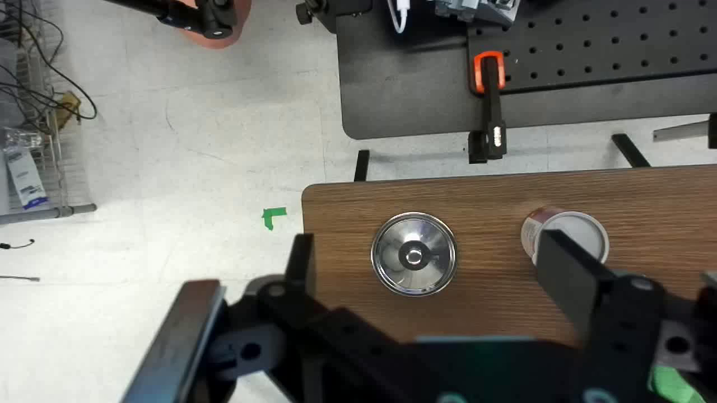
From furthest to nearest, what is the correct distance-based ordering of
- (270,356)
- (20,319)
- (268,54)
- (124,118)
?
(20,319)
(124,118)
(268,54)
(270,356)

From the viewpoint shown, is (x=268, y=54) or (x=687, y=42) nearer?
(x=687, y=42)

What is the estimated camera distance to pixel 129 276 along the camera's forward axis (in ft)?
4.79

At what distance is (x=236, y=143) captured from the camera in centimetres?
134.9

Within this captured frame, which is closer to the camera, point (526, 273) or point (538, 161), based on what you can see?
point (526, 273)

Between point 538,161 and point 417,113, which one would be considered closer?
point 417,113

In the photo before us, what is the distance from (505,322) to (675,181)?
23.2 centimetres

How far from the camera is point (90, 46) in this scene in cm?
142.7

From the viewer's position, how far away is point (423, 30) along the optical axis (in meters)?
0.46

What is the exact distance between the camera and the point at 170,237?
141.8 cm

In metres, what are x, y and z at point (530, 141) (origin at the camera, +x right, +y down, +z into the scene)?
(0.467, -0.170, 1.126)

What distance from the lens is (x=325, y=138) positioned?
1.29 meters

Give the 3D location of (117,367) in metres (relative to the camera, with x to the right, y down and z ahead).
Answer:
(-0.874, 0.595, 1.487)

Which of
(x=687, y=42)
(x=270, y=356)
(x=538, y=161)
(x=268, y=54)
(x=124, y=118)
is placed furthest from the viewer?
(x=124, y=118)

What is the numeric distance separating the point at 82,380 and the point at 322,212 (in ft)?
5.09

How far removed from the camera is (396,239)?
486 mm

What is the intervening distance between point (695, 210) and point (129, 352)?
5.440 feet

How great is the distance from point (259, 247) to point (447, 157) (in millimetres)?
671

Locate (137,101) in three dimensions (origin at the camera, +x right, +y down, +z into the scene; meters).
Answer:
(-0.759, -0.349, 1.405)

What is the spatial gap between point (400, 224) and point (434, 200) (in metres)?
0.05

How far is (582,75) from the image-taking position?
1.411 feet

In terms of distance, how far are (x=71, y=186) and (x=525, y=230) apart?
1.60 metres

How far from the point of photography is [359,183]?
495 millimetres
